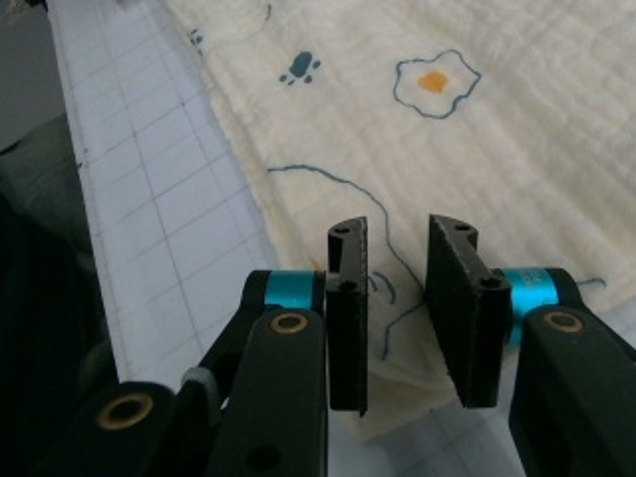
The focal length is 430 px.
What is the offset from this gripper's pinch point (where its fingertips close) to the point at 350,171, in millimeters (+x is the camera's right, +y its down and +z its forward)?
(-7, -30, 25)

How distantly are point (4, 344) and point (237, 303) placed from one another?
162 mm

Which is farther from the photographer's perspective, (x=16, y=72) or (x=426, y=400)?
(x=16, y=72)

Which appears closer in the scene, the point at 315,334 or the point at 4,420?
the point at 315,334

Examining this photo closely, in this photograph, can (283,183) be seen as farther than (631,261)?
Yes

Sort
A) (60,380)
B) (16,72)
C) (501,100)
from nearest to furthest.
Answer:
(501,100)
(60,380)
(16,72)

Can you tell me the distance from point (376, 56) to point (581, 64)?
6.7 centimetres

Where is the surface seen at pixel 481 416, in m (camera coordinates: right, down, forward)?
(0.037, 0.040, 0.093)

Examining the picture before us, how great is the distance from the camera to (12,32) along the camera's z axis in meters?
1.795

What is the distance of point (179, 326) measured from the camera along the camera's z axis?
0.133 metres

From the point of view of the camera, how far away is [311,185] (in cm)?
13.9

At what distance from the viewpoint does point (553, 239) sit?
0.104m

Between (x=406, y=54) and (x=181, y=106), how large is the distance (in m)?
0.093

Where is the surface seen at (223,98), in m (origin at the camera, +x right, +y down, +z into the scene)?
(-0.037, -0.055, 0.174)

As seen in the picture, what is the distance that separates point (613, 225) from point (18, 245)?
294 millimetres

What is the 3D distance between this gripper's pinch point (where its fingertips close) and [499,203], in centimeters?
3.6

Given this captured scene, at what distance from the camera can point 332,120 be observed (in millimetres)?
149

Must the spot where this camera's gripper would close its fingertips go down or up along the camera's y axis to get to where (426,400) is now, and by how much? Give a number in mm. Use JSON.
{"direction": "down", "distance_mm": 29}

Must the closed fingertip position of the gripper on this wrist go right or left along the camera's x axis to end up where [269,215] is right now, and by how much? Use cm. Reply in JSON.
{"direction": "left", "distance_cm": 3.3}

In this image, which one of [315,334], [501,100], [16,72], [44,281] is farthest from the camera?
[16,72]

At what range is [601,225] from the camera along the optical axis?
101 millimetres

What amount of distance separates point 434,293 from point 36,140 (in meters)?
0.343

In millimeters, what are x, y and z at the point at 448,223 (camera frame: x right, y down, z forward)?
(27, -3, 88)

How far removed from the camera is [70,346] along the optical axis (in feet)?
0.811

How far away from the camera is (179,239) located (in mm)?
148

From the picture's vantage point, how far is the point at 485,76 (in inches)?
5.28

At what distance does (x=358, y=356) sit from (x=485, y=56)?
113 millimetres
